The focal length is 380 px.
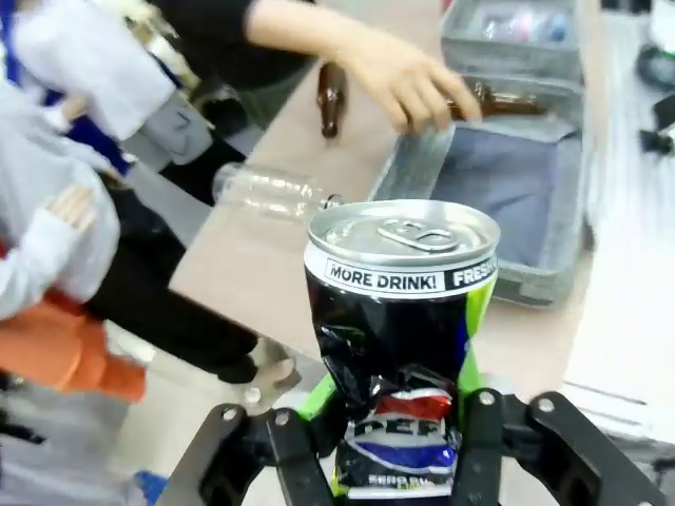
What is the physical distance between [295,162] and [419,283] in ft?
1.855

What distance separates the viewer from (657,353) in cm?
37.4

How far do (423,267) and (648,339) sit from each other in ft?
1.685

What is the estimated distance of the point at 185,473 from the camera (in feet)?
0.271

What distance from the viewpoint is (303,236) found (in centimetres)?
54.1

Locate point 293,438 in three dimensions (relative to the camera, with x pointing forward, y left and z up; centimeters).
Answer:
(9.6, 1.2, -4.9)

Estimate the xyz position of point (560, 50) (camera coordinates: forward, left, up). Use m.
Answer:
(0.406, -0.306, 0.286)

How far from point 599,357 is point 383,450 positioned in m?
0.464

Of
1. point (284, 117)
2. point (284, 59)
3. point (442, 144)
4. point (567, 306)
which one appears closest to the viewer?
point (567, 306)

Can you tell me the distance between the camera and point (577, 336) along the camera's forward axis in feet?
1.130

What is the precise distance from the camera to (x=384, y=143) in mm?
570

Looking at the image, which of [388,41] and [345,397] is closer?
[345,397]

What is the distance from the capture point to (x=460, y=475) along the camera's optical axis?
0.073 metres

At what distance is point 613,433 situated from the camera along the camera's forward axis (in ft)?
1.197

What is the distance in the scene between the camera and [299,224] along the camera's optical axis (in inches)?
21.85

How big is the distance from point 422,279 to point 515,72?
20.70 inches

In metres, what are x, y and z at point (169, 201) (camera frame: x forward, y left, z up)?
(2.131, 1.009, 0.341)

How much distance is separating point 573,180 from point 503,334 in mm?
221

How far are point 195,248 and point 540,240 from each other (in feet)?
1.726

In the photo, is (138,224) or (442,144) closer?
(442,144)

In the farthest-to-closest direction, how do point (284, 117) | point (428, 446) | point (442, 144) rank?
point (284, 117), point (442, 144), point (428, 446)

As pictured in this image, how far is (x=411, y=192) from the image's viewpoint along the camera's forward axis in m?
0.487
